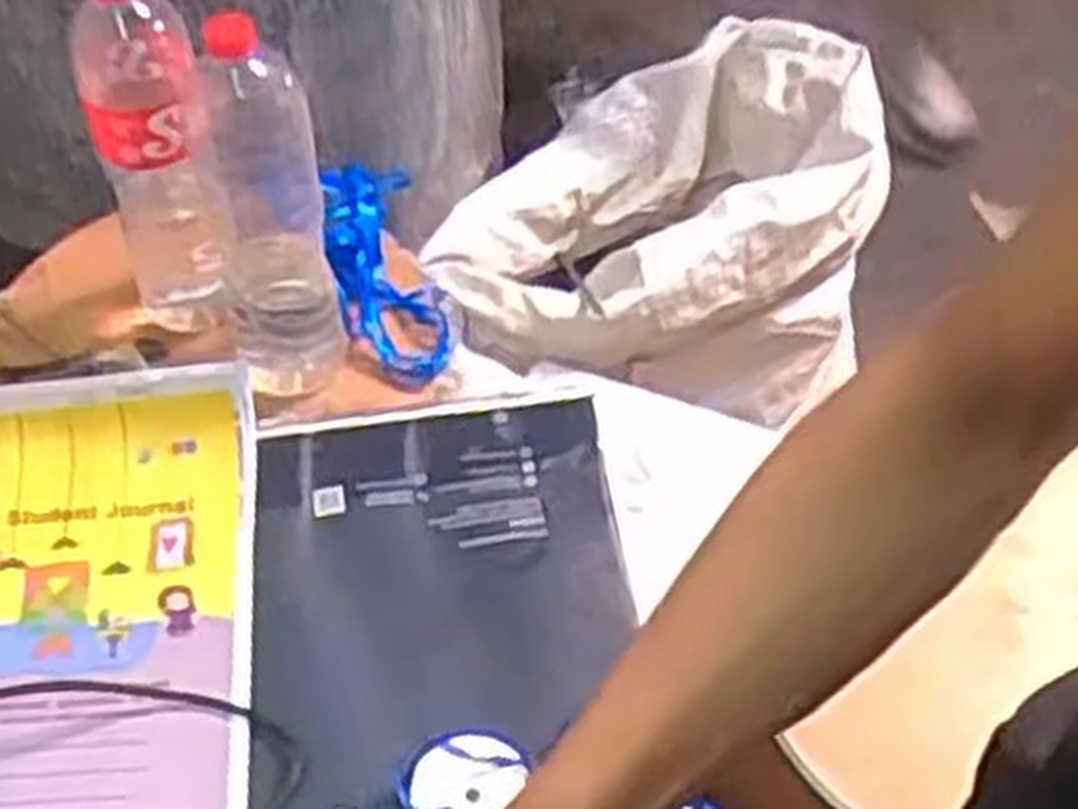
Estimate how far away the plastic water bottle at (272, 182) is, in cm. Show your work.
Edge pixels: (236, 9), (299, 398)
Real size ≈ 28.2 cm
Size in the image = √((299 - 236)² + (398 - 9)²) = 394 px
Focal length ≈ 1450 px
Depth = focal length × real size / size in the image = 1450 × 28.2 / 394 = 103.8 cm
